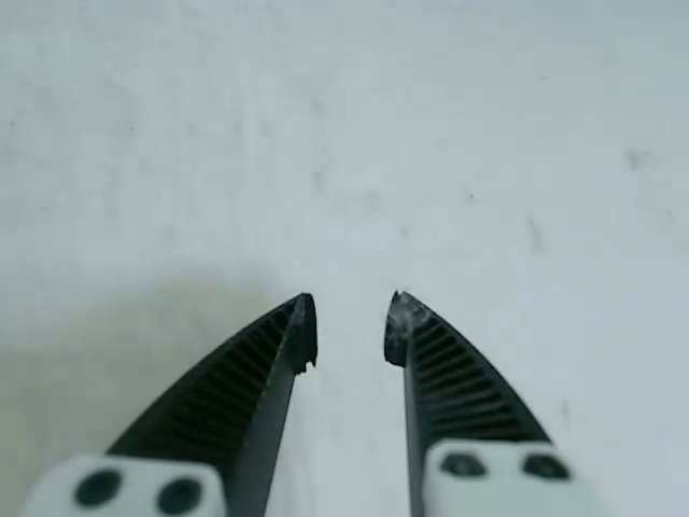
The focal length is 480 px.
the counter located at (216,129) depth estimate (cm):
17.6
closer one (the surface at (659,113), the surface at (280,278)):
surface at (280,278)
camera-to-surface at (668,103) distance (cm):
26.5
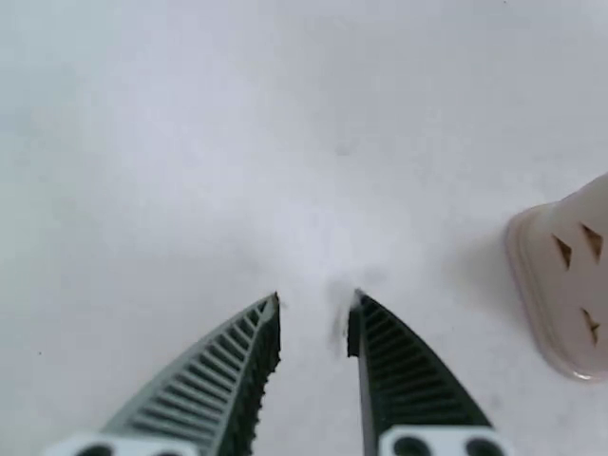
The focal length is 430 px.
the surface at (41,286) depth estimate (cm):
17.9
camera-to-basket located at (565,285) distance (cm):
15.8
